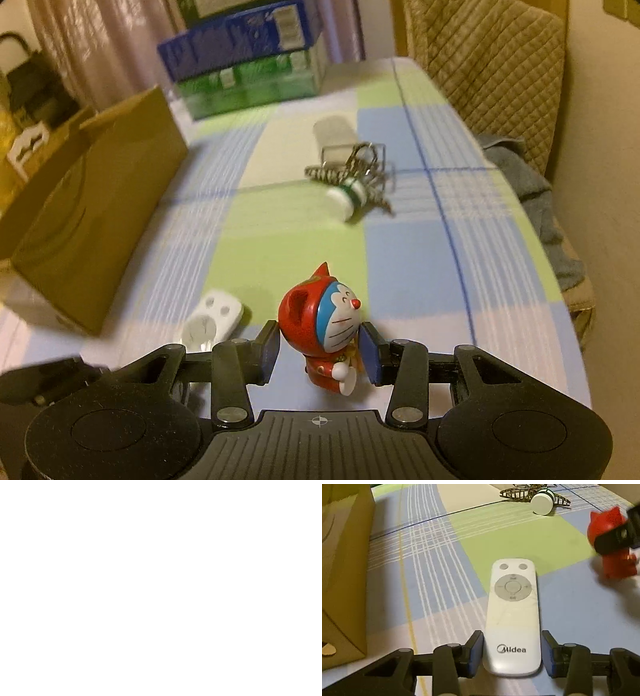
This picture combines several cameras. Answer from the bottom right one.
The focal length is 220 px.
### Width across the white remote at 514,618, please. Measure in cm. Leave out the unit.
4.2

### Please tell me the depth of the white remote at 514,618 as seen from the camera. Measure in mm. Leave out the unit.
170

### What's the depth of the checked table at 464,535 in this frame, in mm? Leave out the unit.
277

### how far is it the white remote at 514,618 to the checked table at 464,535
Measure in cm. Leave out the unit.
15.2

